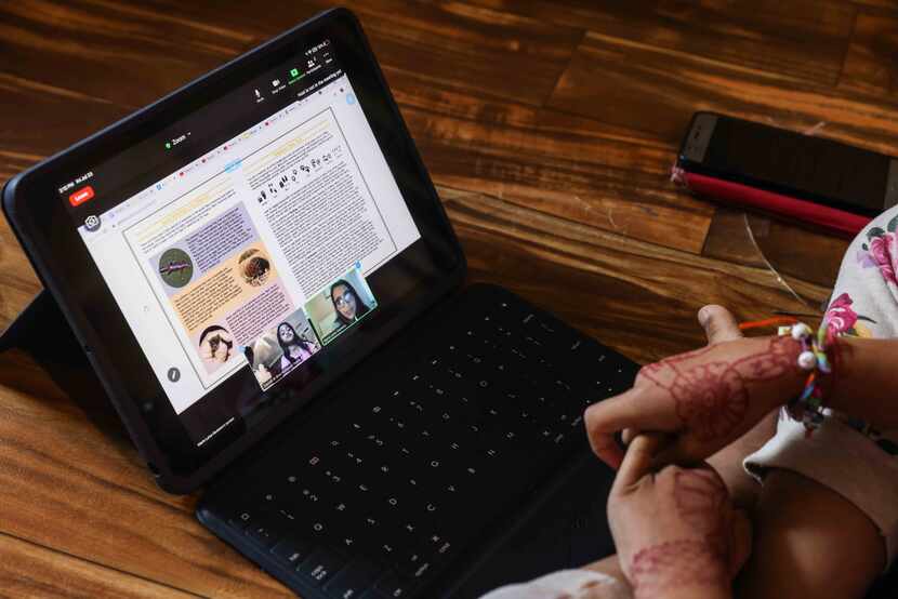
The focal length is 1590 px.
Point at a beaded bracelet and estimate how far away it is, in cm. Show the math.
Pixel: (815, 368)
Endpoints: (809, 327), (809, 434)
Apparent span = 434 − 327 = 107 px
Physical span ≈ 5.4 cm
Depth = focal length × physical span ÷ apparent span = 1590 × 5.4 ÷ 107 = 80.2 cm
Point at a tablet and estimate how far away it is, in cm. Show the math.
Pixel: (240, 242)
Endpoints: (104, 385), (386, 87)
Apparent span = √((386 − 104)² + (385 − 87)²) = 410 px
Physical span ≈ 23.5 cm
Depth = focal length × physical span ÷ apparent span = 1590 × 23.5 ÷ 410 = 91.1 cm
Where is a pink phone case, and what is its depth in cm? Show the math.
Pixel: (773, 203)
Endpoints: (673, 177), (866, 225)
Apparent span = √((866 − 673)² + (225 − 177)²) = 199 px
Physical span ≈ 13.5 cm
Depth = focal length × physical span ÷ apparent span = 1590 × 13.5 ÷ 199 = 107.9 cm
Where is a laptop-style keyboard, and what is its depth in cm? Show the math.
Pixel: (428, 455)
Endpoints: (273, 559), (594, 342)
Apparent span = √((594 − 273)² + (559 − 342)²) = 387 px
Physical span ≈ 22.3 cm
Depth = focal length × physical span ÷ apparent span = 1590 × 22.3 ÷ 387 = 91.6 cm
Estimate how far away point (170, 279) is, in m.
0.88
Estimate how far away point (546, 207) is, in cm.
109.8
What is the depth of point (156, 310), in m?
0.87
